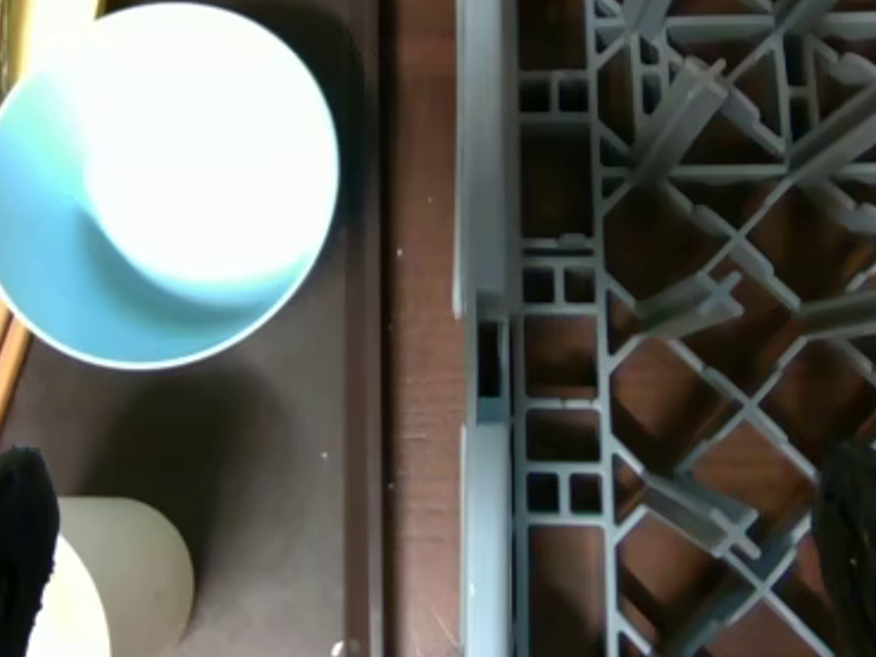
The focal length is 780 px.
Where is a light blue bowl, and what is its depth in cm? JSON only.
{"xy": [158, 160], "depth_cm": 28.9}
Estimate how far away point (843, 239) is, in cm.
26.3
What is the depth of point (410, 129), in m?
0.291
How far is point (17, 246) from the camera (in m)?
0.249
